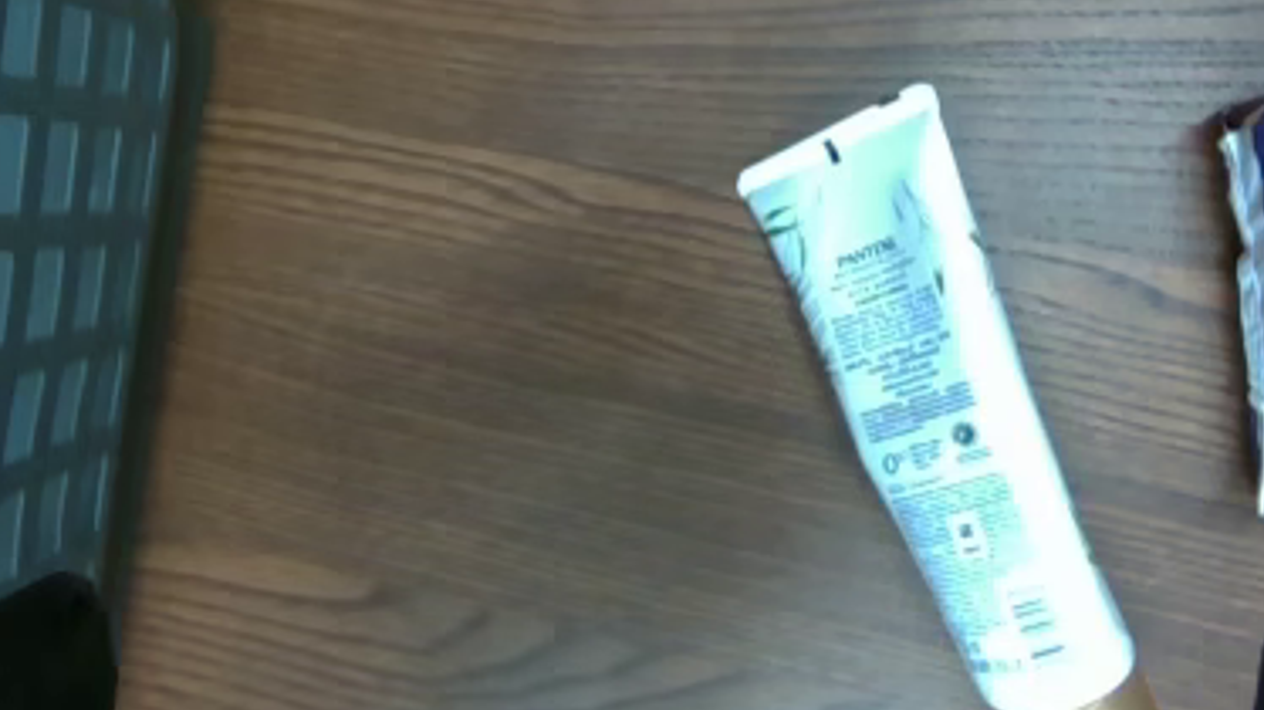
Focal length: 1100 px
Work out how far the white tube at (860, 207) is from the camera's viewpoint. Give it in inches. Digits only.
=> 13.7
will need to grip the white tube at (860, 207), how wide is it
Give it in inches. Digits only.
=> 2.1
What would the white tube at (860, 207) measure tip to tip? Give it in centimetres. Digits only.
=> 18.8
